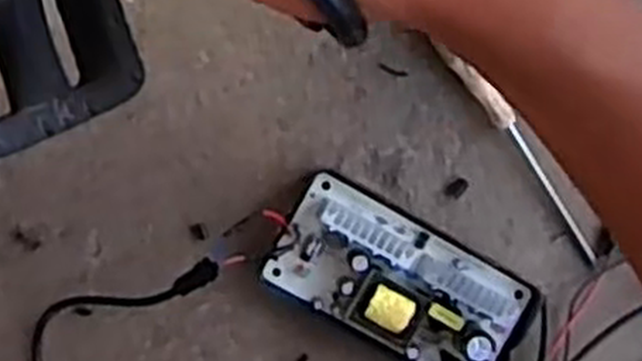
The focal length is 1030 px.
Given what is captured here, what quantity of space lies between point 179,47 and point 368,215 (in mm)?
163

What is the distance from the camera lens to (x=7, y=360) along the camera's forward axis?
664 millimetres

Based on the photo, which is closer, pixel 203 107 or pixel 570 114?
pixel 570 114

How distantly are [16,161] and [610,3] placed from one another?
1.482ft

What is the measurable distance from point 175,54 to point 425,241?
0.662 feet

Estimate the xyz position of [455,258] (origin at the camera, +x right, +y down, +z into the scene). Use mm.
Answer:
(87, 51, 665)

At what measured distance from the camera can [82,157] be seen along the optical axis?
65.9 cm

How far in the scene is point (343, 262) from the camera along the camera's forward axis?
0.66m

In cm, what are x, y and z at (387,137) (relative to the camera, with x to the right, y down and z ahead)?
(4.4, -2.8, 67.7)

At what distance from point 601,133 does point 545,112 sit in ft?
0.06

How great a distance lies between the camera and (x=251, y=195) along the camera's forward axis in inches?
26.18

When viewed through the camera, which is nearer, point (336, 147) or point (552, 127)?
point (552, 127)

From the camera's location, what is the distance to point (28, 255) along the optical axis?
0.66m

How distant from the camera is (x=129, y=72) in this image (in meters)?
0.39

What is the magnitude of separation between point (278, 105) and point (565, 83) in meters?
0.38

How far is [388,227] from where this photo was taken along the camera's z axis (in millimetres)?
664

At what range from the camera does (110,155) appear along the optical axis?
0.66 m

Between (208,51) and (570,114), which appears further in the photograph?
(208,51)

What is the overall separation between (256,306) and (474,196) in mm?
161

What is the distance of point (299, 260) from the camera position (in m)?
0.66

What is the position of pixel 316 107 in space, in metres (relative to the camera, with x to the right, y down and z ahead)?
(-0.003, -0.047, 0.670)
